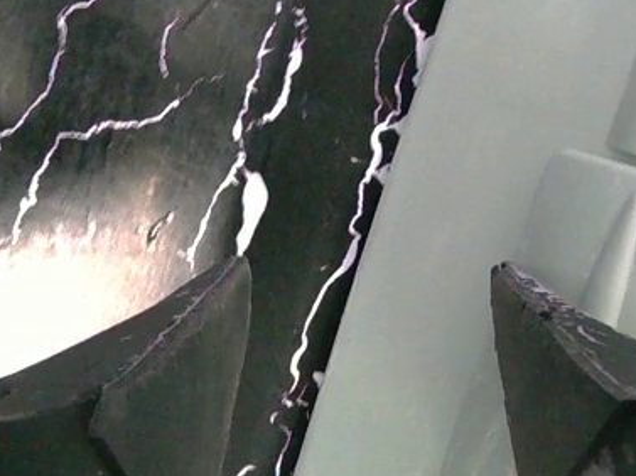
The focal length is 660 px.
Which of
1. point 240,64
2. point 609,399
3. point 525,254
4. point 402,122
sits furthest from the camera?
point 402,122

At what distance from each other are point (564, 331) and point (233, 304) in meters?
0.063

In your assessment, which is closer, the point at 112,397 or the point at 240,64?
the point at 112,397

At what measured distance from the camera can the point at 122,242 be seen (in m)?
0.189

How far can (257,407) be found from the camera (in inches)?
9.24

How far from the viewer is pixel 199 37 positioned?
180mm

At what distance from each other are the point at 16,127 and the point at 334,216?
101mm

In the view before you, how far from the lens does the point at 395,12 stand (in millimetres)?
209

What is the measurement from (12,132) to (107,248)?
0.040m

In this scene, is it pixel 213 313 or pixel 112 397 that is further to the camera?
pixel 213 313

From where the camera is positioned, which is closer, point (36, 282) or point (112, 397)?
point (112, 397)

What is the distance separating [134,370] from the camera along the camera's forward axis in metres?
0.087

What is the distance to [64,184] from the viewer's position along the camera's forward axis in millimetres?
176

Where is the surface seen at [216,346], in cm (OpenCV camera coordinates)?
(-1.7, 1.9, 11.9)

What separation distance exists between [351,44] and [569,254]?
11.3 centimetres

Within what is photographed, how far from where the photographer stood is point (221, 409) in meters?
0.125

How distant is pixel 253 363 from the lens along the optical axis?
0.748ft

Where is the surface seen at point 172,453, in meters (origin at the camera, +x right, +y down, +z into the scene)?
(-0.020, 0.030, 0.096)

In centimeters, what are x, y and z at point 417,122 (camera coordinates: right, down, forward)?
(3.1, -3.6, 20.3)

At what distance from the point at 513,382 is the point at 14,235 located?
0.419 ft

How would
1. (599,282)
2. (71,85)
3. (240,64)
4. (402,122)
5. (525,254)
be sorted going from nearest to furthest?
(599,282) → (525,254) → (71,85) → (240,64) → (402,122)

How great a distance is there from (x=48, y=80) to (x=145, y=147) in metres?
0.030

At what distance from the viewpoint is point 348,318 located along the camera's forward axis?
22.9cm
